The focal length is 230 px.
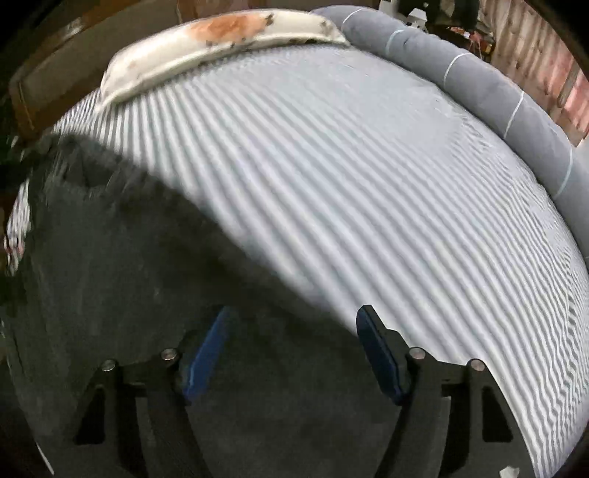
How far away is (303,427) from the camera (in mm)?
107

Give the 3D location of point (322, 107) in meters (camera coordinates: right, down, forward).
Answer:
(0.037, -0.181, 0.245)

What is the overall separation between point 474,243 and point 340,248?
0.465 ft

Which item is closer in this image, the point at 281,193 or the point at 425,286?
the point at 425,286

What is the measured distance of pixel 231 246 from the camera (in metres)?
0.158

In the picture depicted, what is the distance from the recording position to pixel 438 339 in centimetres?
13.1

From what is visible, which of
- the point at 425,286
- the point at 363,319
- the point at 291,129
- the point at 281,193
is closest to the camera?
the point at 363,319

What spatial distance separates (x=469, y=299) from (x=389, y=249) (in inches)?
3.42

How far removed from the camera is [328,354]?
128 millimetres

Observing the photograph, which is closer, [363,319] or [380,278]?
[363,319]

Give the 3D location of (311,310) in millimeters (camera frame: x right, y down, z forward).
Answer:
(12, 39, 141)

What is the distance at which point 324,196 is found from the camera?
0.180 metres

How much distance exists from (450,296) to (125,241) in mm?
269

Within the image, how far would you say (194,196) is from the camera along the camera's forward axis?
0.584 feet

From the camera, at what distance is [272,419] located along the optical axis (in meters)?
0.109

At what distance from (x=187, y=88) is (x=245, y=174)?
0.270 meters

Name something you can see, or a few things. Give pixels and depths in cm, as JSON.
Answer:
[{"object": "striped bedsheet", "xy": [368, 184], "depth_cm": 18.8}]

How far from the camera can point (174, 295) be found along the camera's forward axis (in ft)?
0.453
